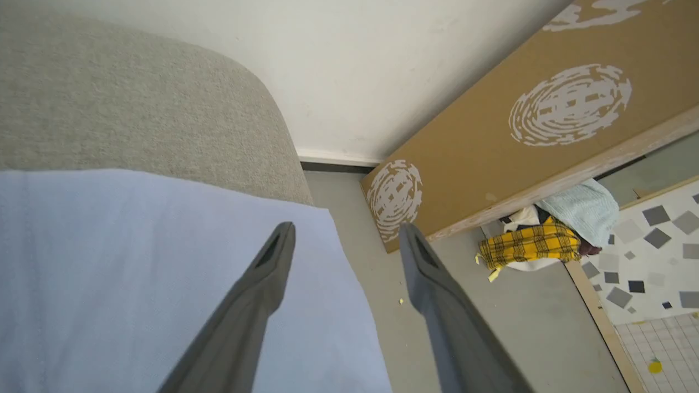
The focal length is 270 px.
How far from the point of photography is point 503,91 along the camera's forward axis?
0.514 metres

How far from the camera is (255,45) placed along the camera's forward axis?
0.406 meters

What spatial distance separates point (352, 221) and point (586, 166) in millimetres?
502

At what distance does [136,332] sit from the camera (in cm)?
11.7

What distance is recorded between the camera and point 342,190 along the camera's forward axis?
0.776 metres

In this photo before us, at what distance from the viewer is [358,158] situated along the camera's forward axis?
807mm

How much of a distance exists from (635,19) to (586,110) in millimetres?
136

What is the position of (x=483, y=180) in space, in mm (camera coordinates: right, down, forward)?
(270, -31, 554)

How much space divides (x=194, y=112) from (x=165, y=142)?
0.046 m

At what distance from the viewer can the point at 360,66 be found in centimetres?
50.1

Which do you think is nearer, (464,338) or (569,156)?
(464,338)

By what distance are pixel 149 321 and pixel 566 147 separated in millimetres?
568

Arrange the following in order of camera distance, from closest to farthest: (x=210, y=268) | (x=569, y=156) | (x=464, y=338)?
(x=464, y=338), (x=210, y=268), (x=569, y=156)

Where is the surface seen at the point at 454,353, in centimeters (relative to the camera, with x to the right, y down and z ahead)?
(2.4, 3.7, 6.3)

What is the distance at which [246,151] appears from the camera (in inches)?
9.94

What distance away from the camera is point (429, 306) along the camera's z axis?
0.076 metres

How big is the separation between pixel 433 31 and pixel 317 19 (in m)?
0.211

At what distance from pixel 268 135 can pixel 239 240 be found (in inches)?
5.80

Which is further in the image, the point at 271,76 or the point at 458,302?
the point at 271,76

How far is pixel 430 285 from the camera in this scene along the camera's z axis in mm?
78

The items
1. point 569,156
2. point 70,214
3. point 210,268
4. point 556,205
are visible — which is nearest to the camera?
point 70,214

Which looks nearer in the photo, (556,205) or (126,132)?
(126,132)

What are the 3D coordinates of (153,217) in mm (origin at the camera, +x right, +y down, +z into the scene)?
(-100, 11, 137)
